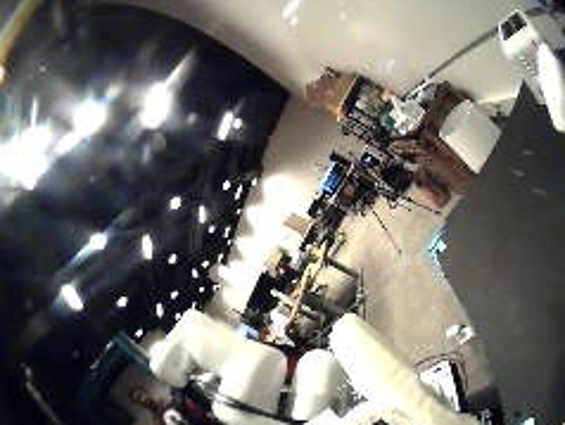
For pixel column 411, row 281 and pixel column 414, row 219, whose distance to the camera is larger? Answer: I'd go with pixel column 414, row 219.
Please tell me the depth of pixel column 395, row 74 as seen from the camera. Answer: Roughly 1.14 m from the viewpoint.
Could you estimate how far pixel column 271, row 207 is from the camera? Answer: Roughly 5.93 m from the viewpoint.
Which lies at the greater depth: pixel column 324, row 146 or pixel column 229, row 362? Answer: Farther: pixel column 324, row 146
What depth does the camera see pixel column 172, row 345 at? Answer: Approximately 0.28 m.
